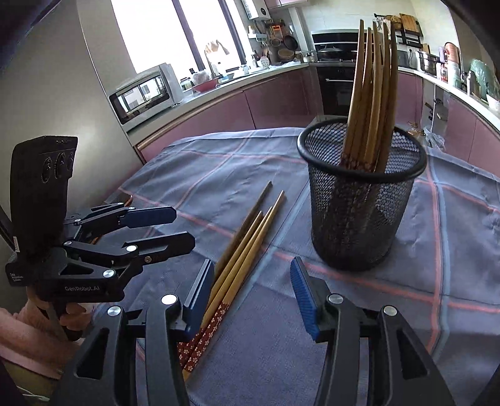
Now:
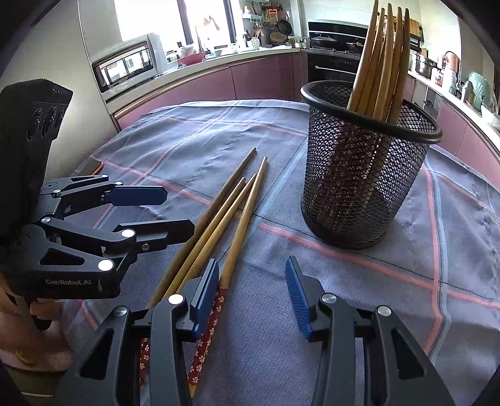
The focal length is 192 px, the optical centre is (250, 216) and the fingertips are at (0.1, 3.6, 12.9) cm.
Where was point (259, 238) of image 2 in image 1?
[275, 265]
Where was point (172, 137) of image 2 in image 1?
[195, 172]
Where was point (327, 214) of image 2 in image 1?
[331, 242]
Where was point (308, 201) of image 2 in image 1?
[316, 230]
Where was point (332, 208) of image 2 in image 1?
[335, 236]
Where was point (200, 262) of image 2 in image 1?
[226, 288]
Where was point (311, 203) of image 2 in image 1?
[318, 232]
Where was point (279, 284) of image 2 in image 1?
[292, 304]
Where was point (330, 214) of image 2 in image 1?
[334, 241]
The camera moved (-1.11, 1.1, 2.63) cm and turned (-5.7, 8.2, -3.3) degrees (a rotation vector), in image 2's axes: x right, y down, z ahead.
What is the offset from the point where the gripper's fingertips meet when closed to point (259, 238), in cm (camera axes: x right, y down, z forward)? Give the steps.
In image 1: (275, 265)
Lens distortion: small
Corrected for the turn = (275, 265) rotated by (5.7, -8.2, 3.3) degrees = (245, 245)
Disparity in x = 245 - 259 = -14 px
Pixels from centre = 245 - 250 = -5 px
Depth = (focal length × move right - pixels from centre × move ahead) / disparity = (192 × (-1.11) - (-5) × 2.63) / (-14) = (-213.12 - (-13.15)) / (-14) = -199.97 / (-14) = 14.3 cm
Right of the camera = (x - centre x) × depth / focal length = (259 - 250) × 14.3 / 192 = 0.7 cm
Down from the camera = (y - centre y) × depth / focal length = (238 - 216) × 14.3 / 192 = 1.6 cm
Offset = (right, down, depth) - fingertips = (0.7, 1.6, 14.3) - (0.1, 3.6, 12.9) = (0.6, -2.0, 1.4) cm
Would closing now pinch that exact spot? no
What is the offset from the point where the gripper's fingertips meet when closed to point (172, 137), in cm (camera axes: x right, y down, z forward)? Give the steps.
In image 1: (195, 172)
Lens distortion: too large to triangulate
Estimated depth ≈ 27.9 cm
Right of the camera ≈ -12.8 cm
Down from the camera ≈ -12.9 cm
Offset = (right, down, depth) - fingertips = (-12.8, -12.9, 27.9) - (0.1, 3.6, 12.9) = (-12.9, -16.5, 15.0) cm
Would closing now pinch that exact spot? no
